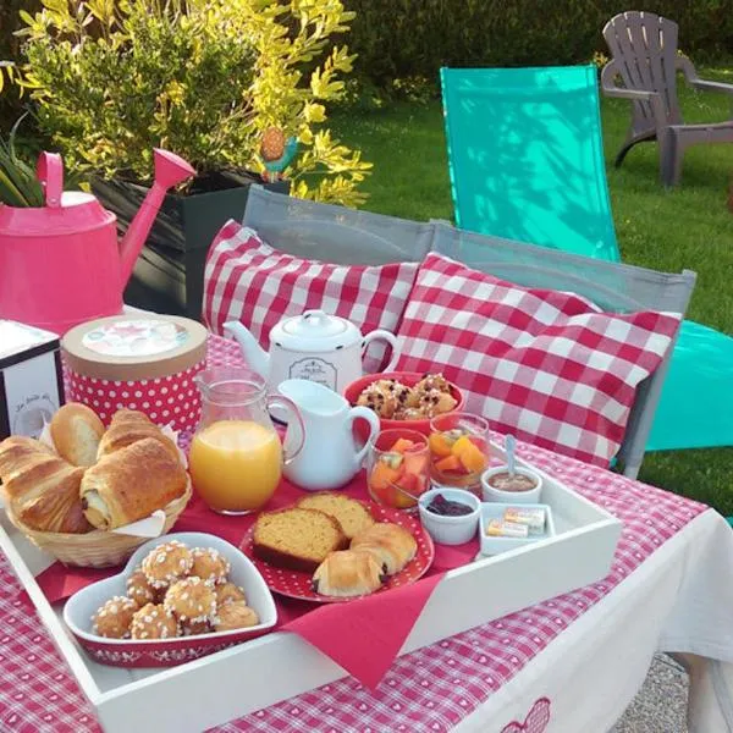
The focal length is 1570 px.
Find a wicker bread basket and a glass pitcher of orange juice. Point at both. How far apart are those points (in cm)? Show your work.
Wicker bread basket: at (95, 539), depth ≈ 172.0 cm
Glass pitcher of orange juice: at (238, 441), depth ≈ 187.8 cm
Gap across the image ≈ 17.5 cm
Depth gap = 187.8 − 172.0 = 15.8 cm
Distance = √(gap across the image² + depth gap²) = √(17.5² + 15.8²) = 23.6 cm
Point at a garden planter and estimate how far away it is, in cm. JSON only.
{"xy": [177, 237], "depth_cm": 335.9}
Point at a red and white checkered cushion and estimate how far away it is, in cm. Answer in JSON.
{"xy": [534, 357], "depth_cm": 235.4}
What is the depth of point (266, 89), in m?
3.578
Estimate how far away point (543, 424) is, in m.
2.335
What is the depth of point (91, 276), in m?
2.355
